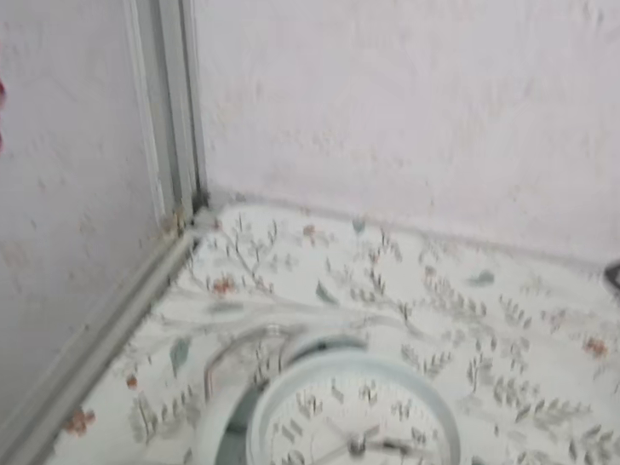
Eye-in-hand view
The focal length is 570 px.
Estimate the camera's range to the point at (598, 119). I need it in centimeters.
42.6 cm.
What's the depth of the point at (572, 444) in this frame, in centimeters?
31.0 cm.
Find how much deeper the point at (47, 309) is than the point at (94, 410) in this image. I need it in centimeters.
7.9 cm.
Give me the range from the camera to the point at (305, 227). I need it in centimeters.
47.5 cm.
